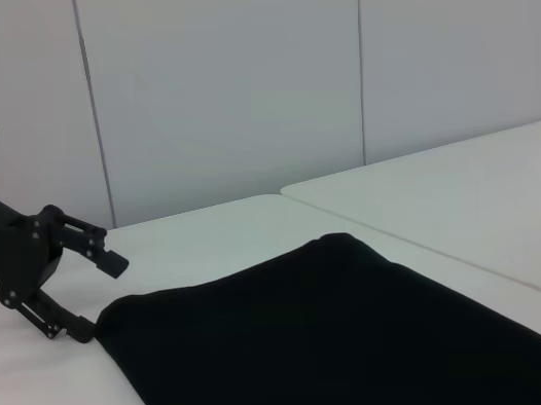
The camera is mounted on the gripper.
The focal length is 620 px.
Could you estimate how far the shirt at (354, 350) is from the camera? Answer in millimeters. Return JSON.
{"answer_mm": 434}

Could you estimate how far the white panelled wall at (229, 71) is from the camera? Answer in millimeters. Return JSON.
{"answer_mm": 847}

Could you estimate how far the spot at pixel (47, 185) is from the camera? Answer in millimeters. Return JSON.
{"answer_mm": 772}

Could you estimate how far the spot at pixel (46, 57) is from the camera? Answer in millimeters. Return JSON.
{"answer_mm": 742}

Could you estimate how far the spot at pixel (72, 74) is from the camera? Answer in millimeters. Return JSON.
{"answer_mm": 760}

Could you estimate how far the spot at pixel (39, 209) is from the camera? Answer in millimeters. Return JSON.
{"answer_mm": 774}

